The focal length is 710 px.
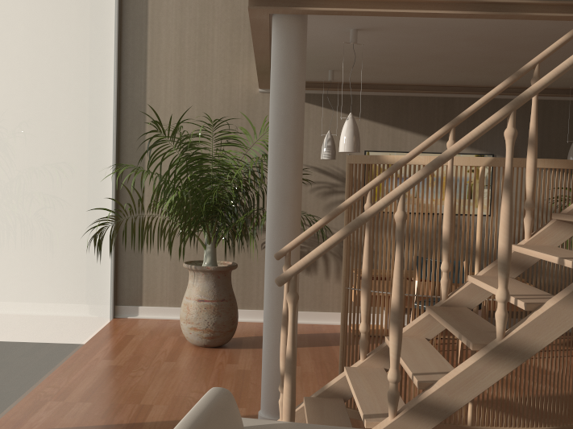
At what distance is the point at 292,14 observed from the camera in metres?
3.95

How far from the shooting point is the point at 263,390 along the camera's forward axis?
4.12 meters

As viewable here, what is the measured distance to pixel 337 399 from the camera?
149 inches

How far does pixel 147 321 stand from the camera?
284 inches

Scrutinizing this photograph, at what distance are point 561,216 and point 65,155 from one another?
3.63 meters

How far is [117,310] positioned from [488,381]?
5196 millimetres

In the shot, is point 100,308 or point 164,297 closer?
point 100,308

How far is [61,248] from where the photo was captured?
17.9 ft

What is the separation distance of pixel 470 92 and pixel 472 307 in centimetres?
393

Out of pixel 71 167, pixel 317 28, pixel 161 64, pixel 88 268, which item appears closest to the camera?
pixel 317 28

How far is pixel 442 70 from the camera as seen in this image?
6.32 m

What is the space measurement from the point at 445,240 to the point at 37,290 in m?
2.82

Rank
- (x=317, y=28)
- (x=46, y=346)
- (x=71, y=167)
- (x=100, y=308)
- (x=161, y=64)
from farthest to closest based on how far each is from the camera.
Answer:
1. (x=161, y=64)
2. (x=100, y=308)
3. (x=71, y=167)
4. (x=46, y=346)
5. (x=317, y=28)

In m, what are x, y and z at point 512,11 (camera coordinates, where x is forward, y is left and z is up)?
(3.92, -1.21, 1.10)

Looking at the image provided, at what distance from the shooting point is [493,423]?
14.8 feet

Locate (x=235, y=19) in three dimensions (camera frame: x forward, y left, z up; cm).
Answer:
(727, 52, 198)

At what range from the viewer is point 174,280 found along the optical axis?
7393 millimetres

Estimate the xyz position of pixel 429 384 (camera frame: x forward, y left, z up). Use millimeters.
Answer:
(2947, -586, -696)

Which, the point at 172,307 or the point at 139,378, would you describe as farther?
the point at 172,307

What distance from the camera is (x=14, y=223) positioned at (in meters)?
4.41

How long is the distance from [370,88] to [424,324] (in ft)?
12.9

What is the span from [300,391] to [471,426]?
1382 millimetres

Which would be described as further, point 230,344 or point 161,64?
point 161,64
